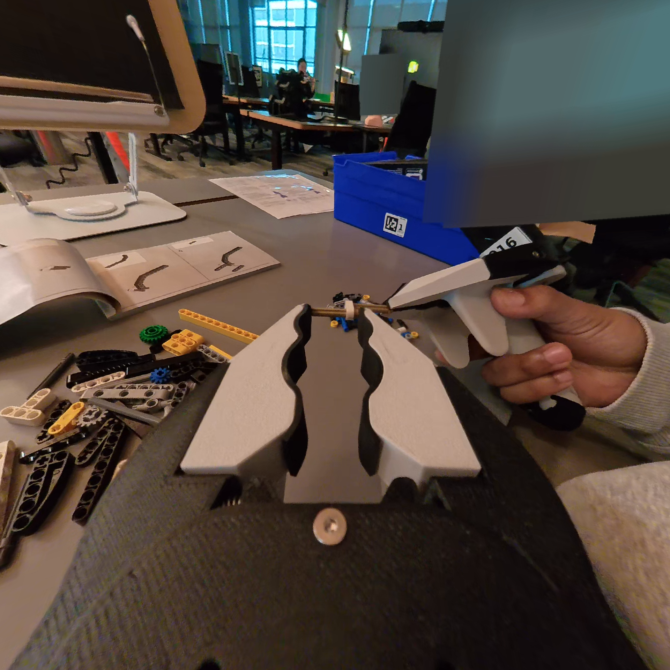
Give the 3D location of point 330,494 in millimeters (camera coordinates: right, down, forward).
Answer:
(-3, 95, 168)

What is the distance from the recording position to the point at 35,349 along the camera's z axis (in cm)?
22.6

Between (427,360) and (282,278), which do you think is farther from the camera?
(282,278)

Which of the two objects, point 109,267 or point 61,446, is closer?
point 61,446

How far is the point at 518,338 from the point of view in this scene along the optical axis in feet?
0.656

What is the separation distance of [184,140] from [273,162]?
2814 millimetres

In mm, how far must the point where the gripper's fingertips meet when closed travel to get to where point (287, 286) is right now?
200

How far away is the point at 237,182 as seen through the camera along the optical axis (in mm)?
653

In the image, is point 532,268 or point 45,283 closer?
point 532,268

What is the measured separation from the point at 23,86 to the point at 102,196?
215 mm

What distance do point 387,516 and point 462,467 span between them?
0.023m

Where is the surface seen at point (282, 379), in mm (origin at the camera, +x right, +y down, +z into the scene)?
(-16, 14, 87)

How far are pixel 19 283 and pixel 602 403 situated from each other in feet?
1.511

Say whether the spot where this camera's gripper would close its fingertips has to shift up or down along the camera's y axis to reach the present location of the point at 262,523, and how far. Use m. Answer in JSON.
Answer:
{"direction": "down", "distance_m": 0.048}

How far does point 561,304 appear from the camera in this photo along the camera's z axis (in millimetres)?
178

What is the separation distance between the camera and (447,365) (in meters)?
0.262

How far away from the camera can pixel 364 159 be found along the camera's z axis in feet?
1.800

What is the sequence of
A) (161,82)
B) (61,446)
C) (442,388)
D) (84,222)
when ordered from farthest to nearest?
1. (84,222)
2. (161,82)
3. (61,446)
4. (442,388)

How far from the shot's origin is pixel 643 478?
0.145m

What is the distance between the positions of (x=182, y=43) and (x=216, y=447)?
534mm

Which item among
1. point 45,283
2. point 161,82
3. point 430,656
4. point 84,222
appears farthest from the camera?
point 84,222

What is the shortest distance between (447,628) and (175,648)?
0.122 feet

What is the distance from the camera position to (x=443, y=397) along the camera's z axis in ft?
0.268

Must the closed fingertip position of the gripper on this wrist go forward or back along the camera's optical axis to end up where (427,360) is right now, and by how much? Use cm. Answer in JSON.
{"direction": "back", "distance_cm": 5.6}

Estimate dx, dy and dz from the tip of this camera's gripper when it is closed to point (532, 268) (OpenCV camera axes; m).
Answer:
(0.123, -0.027, 0.023)

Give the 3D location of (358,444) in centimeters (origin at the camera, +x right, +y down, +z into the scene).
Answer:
(1.6, 7.5, 19.3)

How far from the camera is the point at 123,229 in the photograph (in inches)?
15.65
